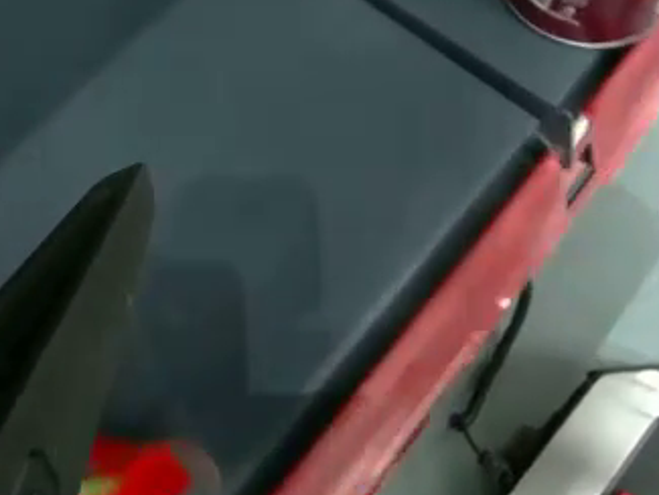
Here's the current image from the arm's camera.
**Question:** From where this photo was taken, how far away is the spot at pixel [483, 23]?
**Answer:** Looks like 9.5 inches.

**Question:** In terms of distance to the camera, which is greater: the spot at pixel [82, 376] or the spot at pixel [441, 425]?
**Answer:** The spot at pixel [441, 425] is more distant.

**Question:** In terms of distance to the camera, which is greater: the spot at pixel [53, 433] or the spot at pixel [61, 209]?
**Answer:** The spot at pixel [61, 209] is farther.

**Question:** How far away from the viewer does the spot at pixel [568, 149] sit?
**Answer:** It's about 9.0 inches away.

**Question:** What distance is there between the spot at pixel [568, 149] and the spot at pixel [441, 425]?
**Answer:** 36.0 inches or so.

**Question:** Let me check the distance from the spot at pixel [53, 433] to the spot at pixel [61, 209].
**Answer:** The distance is about 6.0 inches.

